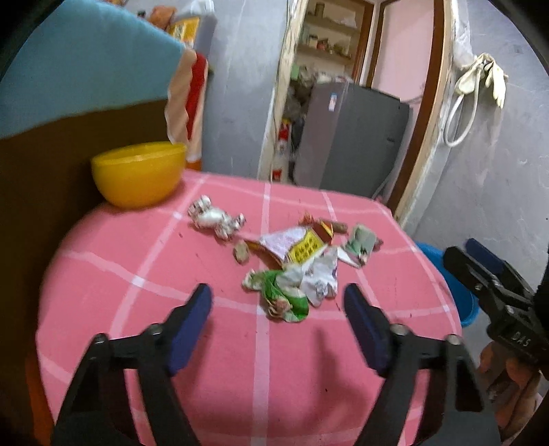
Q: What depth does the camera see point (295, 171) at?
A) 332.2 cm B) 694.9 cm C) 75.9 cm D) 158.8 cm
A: D
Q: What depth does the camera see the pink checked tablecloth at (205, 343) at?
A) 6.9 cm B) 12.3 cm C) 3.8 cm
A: B
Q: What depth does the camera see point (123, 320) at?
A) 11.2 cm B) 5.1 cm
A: A
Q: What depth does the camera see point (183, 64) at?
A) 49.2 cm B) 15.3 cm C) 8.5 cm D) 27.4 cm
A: D
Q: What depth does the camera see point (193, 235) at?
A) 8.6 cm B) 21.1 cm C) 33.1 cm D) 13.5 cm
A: B
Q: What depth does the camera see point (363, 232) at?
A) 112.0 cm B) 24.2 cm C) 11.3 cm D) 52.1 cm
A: B
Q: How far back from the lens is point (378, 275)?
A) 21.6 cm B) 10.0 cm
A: A
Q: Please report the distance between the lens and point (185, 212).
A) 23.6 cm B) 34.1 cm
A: A
